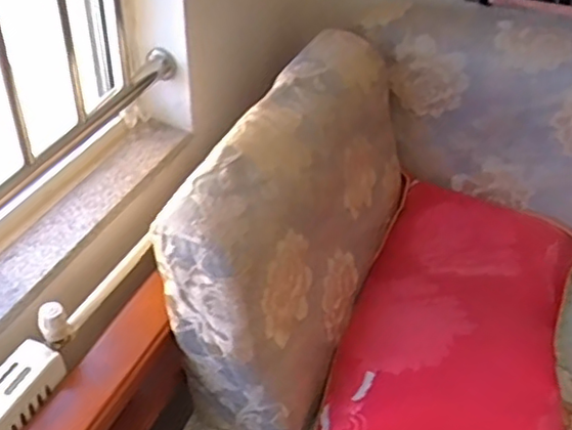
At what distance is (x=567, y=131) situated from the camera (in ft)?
4.558

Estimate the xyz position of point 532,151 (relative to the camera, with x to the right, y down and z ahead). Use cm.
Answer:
(53.8, -13.8, 146.1)

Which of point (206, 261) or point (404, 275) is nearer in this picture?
point (206, 261)

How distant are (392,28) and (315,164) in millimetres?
551

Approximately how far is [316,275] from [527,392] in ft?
1.338

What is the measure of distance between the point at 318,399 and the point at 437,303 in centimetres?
28.7

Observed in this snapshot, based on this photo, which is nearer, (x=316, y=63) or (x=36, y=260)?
(x=36, y=260)

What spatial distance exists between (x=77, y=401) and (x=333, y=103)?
26.02 inches

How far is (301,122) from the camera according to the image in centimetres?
110.7

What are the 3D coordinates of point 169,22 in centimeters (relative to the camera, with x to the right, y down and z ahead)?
(-21.1, -34.7, 118.7)

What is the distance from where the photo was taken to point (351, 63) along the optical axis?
4.281 ft

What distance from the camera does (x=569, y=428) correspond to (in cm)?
120.8

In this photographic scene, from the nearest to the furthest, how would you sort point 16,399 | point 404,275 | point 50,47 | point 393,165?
1. point 16,399
2. point 50,47
3. point 404,275
4. point 393,165

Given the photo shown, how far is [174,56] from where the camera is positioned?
1226 mm

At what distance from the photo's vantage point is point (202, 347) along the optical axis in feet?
3.206

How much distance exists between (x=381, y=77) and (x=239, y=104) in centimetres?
84.8

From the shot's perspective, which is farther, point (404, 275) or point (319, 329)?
point (404, 275)

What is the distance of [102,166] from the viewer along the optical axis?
1.201 m

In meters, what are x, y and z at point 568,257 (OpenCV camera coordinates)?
(0.613, 0.093, 1.446)

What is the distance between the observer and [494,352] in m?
1.155

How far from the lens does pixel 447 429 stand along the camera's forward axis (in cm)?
107.3

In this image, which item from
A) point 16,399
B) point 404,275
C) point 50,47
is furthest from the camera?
point 404,275

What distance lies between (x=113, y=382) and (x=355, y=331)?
477mm
